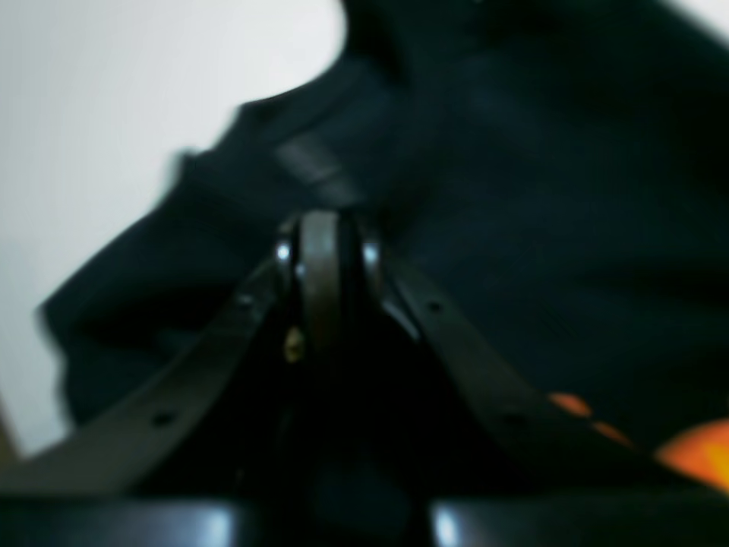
Tell me the distance between the camera and the spot at 33,233.
[A] 215 millimeters [B] 452 millimeters [C] 102 millimeters
A
Work out how far the spot at 29,311 is from the camera's viewpoint.
[A] 201 millimeters [B] 952 millimeters [C] 437 millimeters [D] 2072 millimeters
A
The spot at 667,232 further away than the spot at 152,123?
[A] No [B] Yes
A
depth from camera for the spot at 17,338
[A] 197 millimeters [B] 116 millimeters
A
